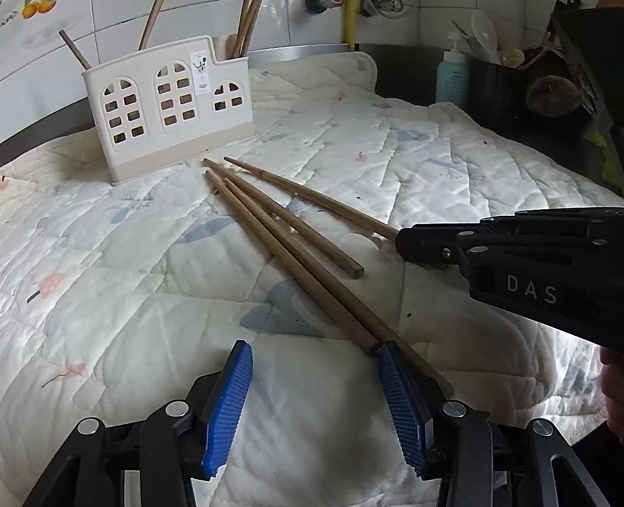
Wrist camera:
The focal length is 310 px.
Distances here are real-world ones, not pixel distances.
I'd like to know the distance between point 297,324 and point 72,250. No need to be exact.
~8 inches

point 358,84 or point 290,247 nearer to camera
Point 290,247

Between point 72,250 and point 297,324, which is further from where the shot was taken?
Point 72,250

